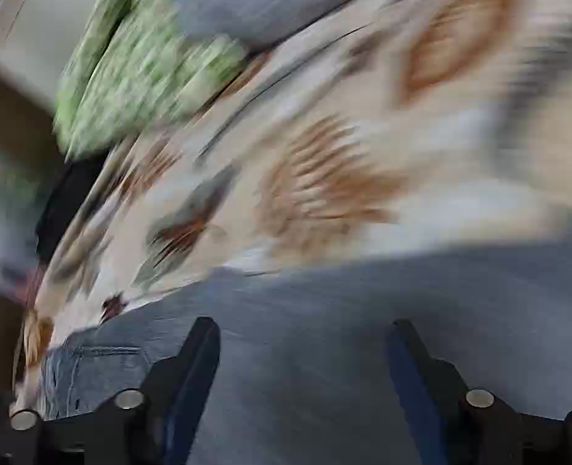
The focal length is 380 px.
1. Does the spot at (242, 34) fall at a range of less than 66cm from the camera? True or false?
True
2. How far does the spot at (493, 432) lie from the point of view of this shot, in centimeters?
Approximately 6.3cm
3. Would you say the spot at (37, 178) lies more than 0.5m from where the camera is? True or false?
True
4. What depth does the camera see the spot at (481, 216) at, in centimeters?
Approximately 18.7cm
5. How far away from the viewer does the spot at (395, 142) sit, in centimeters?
Approximately 26.8cm
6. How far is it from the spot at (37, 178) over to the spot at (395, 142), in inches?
Approximately 43.2in
